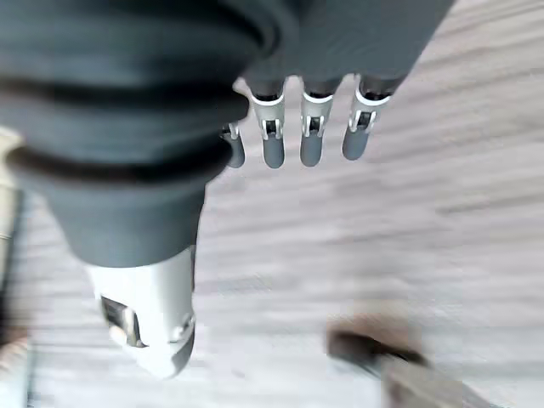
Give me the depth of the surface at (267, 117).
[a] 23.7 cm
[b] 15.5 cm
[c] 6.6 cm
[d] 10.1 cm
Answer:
b
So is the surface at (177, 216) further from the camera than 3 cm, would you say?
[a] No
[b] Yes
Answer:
b
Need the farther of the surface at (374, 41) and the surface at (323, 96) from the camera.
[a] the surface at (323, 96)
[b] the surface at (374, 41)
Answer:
a
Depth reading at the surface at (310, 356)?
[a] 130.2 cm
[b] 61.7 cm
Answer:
b
